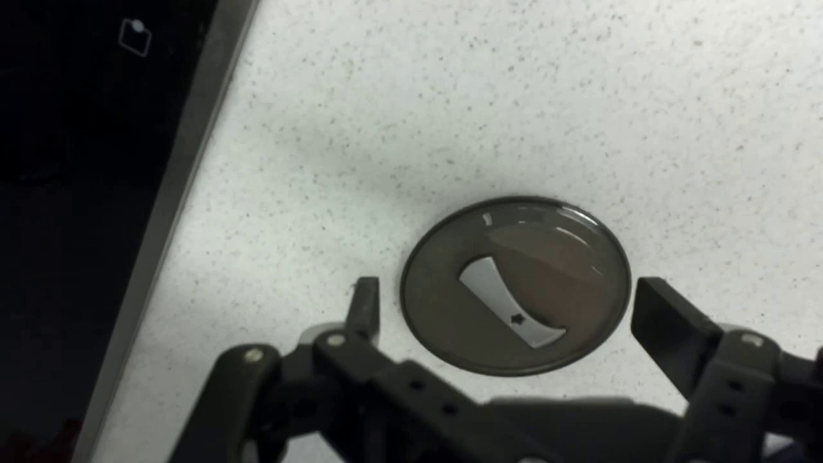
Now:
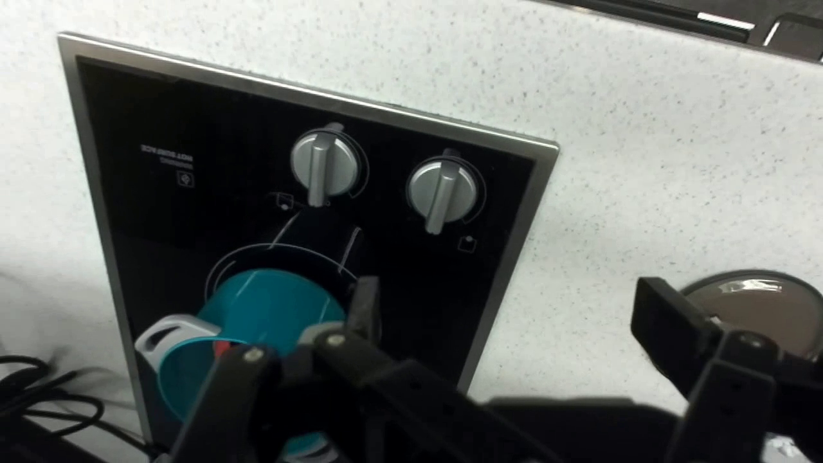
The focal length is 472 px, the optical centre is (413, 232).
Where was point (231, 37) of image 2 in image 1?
out of view
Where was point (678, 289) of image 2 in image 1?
[452, 209]
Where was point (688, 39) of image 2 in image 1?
out of view
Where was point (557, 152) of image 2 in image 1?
out of view
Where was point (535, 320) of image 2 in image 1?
[246, 218]
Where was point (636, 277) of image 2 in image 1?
[397, 174]
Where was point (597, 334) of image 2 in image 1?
[335, 260]
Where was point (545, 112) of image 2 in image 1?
out of view
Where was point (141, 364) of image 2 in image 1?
out of view
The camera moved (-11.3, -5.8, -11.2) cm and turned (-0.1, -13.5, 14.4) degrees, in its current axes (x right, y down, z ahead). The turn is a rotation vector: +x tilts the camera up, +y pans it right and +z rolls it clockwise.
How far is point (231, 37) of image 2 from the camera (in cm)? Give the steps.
Same point in image 1: out of view, so can't triangulate
Depth by eye ≈ 26.6 cm
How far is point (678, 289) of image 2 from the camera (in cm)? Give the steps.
Same point in image 1: (452, 209)
Lens distortion: small
With the camera's turn undone = (452, 209) rotated by (0.1, 13.5, -14.4) degrees = (560, 183)
Shift in x = 560 - 678 = -118 px
Pixels from centre = 560 - 413 = 147 px
Depth = (focal length · move right - pixels from centre · move ahead) / shift = (472 · (-11.3) - 147 · (-11.2)) / (-118) = (-5333.6 - (-1646.4)) / (-118) = -3687.2 / (-118) = 31.2 cm
